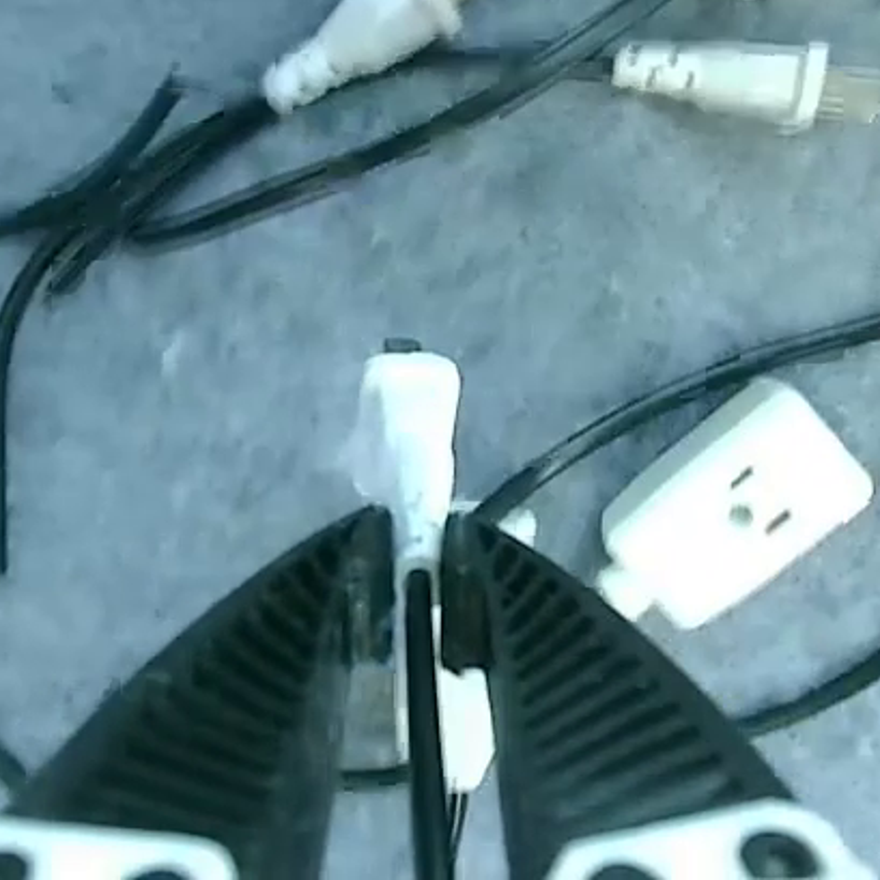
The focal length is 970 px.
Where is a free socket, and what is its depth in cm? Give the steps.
Location: (736, 498)
Opposite edges: (669, 451), (774, 579)
Span in pixels = sqrt((774 - 669)**2 + (579 - 451)**2) = 166 px
Actual span ~ 3.3 cm
Distance from the camera = focal length * actual span / span in pixels = 970 * 3.3 / 166 = 19.3 cm
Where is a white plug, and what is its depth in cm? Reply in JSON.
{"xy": [405, 427], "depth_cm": 13.5}
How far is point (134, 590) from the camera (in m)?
0.210
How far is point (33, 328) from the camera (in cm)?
20.1
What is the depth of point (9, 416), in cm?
20.4
